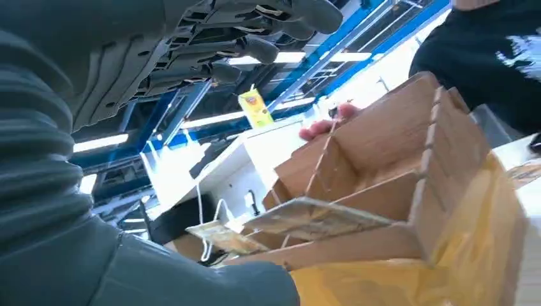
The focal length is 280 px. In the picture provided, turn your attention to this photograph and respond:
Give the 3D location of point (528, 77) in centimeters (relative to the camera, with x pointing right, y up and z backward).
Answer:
(47.6, 14.2, -50.5)

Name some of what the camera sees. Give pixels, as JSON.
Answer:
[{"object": "card", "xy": [318, 216]}]

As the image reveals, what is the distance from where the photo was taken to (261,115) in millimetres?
722

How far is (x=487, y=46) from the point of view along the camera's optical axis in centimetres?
55.0

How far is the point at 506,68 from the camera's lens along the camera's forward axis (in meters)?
0.524

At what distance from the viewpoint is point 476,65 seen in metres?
0.559

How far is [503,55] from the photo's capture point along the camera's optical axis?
0.529 m

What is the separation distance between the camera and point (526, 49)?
506mm

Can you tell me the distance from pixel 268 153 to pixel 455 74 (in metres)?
0.434

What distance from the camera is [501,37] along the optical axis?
1.757ft

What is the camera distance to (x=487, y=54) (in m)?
0.547

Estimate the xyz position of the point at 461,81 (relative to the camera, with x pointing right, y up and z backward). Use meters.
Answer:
(0.407, 0.156, -0.582)
